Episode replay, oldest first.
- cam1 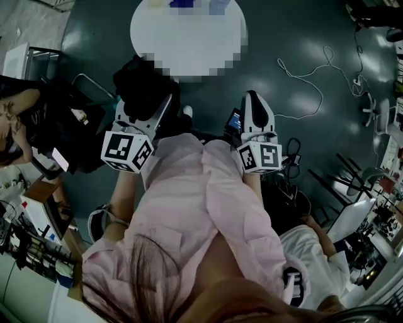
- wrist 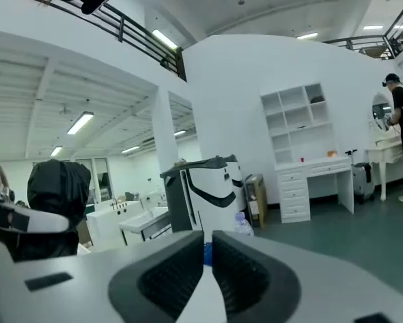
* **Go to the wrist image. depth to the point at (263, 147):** 240 centimetres
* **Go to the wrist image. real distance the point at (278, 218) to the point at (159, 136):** 215 centimetres
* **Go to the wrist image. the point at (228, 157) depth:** 214 centimetres
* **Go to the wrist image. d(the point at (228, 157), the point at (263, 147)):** 72 centimetres
